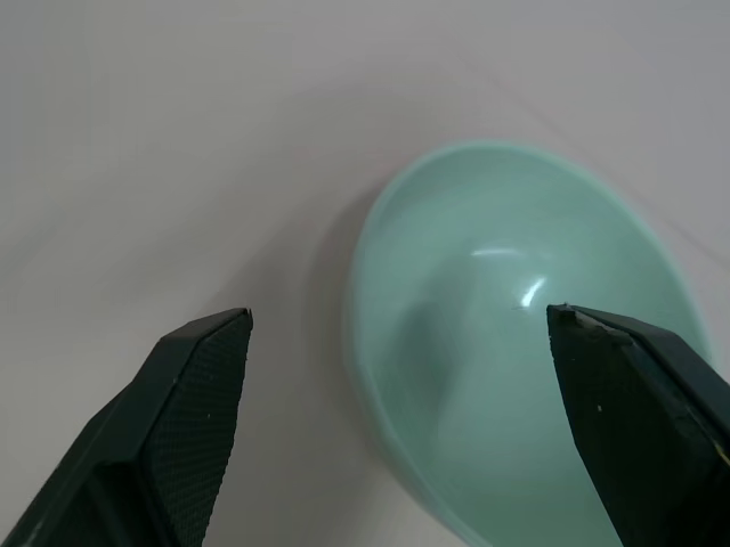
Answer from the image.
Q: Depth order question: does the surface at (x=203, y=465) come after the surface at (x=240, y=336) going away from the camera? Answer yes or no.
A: no
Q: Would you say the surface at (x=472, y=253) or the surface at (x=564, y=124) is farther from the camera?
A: the surface at (x=564, y=124)
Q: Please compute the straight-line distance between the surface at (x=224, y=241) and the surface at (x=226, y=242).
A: 1 mm
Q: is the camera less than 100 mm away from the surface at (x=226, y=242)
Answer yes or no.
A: no
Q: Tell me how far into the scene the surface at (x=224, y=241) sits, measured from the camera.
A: 169 mm
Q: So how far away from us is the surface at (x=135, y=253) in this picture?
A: 157 mm
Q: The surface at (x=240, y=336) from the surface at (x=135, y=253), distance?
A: 85 mm
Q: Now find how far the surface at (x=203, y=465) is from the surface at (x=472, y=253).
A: 142 mm
